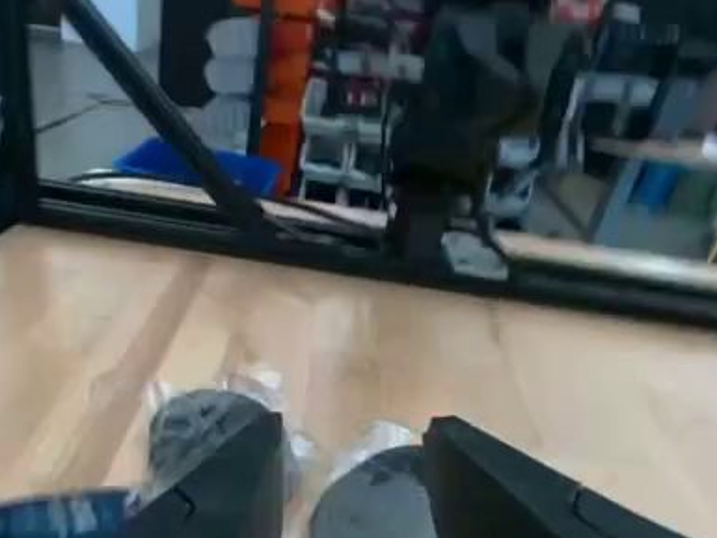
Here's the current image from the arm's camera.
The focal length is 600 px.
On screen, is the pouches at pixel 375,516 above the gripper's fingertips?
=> No
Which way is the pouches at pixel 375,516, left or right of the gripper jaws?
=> right
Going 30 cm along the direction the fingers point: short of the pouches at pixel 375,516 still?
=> No
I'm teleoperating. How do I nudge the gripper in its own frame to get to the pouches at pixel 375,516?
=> 2.7 cm right; 11.8 cm down; 13.0 cm forward
